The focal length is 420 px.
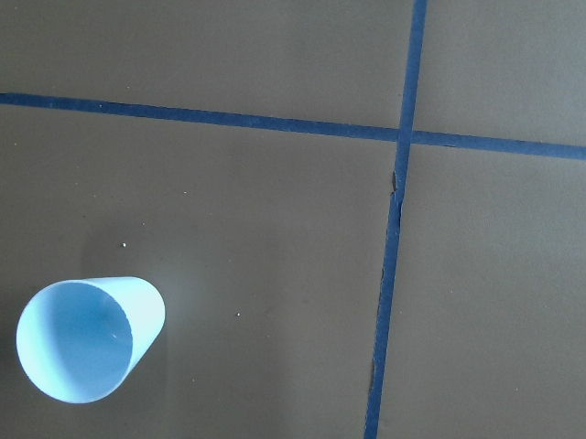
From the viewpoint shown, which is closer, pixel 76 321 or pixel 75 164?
pixel 76 321

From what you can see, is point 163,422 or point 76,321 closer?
point 76,321

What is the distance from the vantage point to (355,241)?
0.335 meters

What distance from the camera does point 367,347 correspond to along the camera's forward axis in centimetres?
33.6

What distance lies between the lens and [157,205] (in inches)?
13.46

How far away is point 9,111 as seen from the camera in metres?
0.346

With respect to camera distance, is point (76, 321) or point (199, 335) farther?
point (199, 335)

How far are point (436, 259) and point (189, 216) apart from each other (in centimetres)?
19.8

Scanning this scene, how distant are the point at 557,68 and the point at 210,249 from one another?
0.305 m

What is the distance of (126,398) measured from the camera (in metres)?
0.347

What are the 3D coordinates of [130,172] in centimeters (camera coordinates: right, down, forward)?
(-13.2, -3.7, 34.2)

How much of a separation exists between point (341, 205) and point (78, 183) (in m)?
0.214

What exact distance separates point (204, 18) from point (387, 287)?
25.8cm

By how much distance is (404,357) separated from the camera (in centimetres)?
33.5

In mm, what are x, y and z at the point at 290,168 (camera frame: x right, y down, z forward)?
(-3, -39, 336)

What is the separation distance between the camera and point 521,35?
325 mm

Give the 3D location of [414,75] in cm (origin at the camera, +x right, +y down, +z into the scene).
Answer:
(9.3, -11.1, 32.9)

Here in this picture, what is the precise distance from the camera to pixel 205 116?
1.109 feet

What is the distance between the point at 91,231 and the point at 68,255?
28 mm

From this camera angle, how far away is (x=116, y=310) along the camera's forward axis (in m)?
0.344

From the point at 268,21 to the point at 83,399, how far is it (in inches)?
11.76
